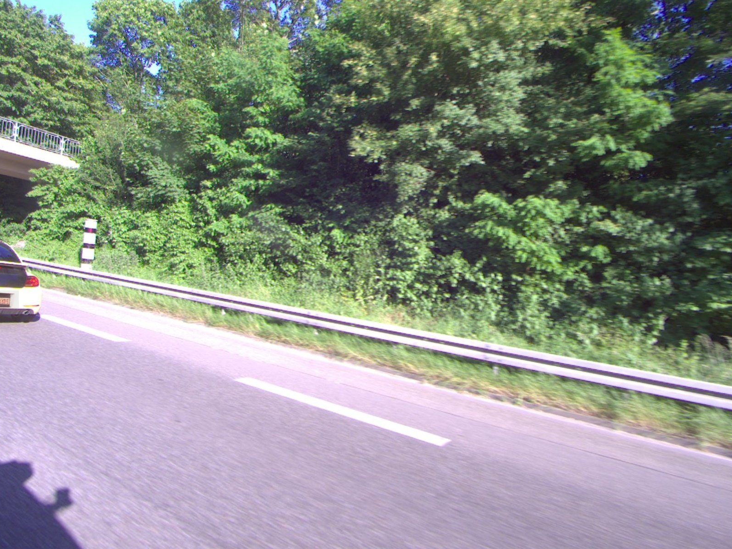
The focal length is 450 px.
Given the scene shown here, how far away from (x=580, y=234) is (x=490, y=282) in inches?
91.9

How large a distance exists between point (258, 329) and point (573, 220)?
7.86 meters

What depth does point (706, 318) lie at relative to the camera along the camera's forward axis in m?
8.75

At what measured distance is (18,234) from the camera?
2882 cm

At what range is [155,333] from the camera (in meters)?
9.37

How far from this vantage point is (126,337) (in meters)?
8.43

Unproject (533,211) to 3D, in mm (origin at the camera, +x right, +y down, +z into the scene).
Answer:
(3727, -1353, 10056)

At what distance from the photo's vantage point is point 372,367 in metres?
8.64

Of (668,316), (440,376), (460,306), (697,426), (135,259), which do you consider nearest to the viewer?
(697,426)

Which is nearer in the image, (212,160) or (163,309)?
(163,309)

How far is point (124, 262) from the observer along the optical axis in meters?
16.3

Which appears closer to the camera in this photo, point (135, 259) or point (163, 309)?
point (163, 309)

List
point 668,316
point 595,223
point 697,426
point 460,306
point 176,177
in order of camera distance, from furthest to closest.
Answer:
point 176,177 > point 460,306 > point 595,223 > point 668,316 > point 697,426

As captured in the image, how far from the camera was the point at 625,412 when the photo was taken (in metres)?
6.51

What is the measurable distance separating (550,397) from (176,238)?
14.7 metres

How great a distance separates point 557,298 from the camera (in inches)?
405

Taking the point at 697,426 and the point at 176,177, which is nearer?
the point at 697,426

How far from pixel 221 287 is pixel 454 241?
23.5 ft

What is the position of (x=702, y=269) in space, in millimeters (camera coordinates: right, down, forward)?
(6851, -87, 9140)

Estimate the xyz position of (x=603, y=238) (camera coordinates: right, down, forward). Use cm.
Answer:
(562, -82, 1066)

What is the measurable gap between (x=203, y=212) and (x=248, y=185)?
294cm

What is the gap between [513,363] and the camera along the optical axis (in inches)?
298

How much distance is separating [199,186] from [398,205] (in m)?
10.6
